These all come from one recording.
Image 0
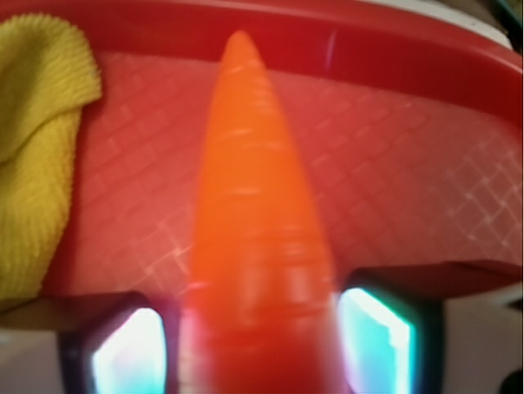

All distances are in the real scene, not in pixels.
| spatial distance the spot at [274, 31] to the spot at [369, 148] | 1.8 inches |
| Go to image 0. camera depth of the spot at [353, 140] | 3.3 inches |
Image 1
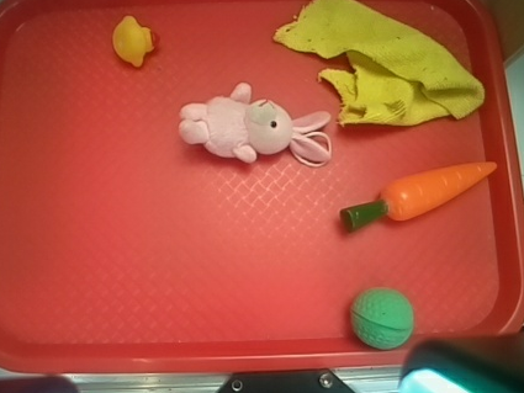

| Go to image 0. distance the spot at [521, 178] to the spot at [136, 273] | 5.0 inches |
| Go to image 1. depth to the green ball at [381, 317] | 10.3 inches |
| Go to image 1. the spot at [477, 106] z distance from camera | 13.0 inches |
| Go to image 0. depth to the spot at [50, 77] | 3.0 inches |
